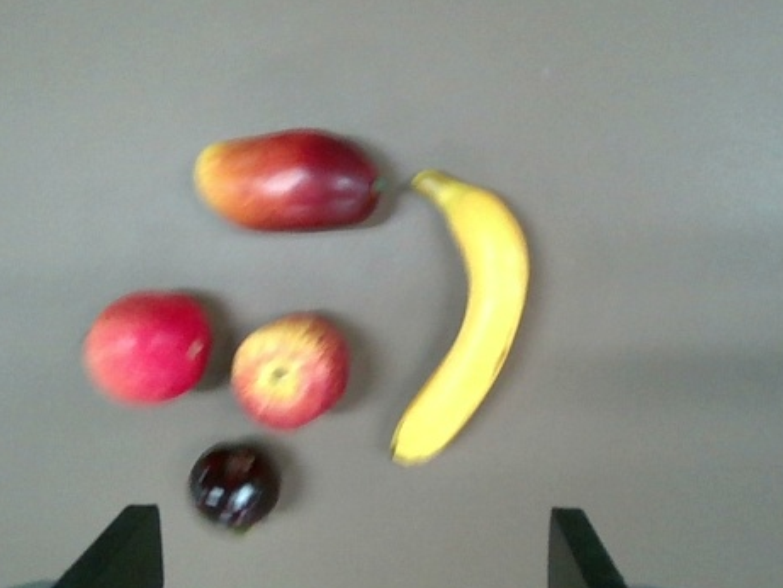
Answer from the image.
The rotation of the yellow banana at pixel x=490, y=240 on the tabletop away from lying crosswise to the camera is 86°.
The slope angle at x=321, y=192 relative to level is 21°.
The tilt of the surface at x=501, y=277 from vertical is 78°.
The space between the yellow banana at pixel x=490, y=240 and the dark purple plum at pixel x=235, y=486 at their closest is 8 centimeters.
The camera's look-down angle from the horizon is 78°.
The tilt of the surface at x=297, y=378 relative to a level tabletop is 10°.
